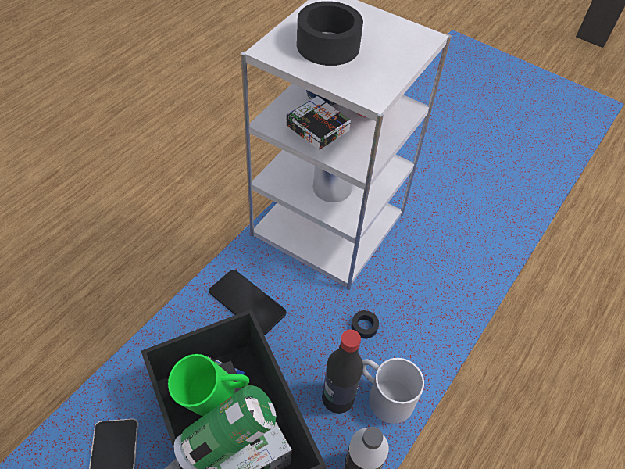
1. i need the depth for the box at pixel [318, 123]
about 1.037m
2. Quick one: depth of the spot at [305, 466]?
about 1.017m
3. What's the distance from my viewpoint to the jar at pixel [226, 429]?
about 0.864m
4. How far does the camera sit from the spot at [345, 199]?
about 1.170m
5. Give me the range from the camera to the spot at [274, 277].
about 1.250m
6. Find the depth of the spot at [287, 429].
about 1.054m
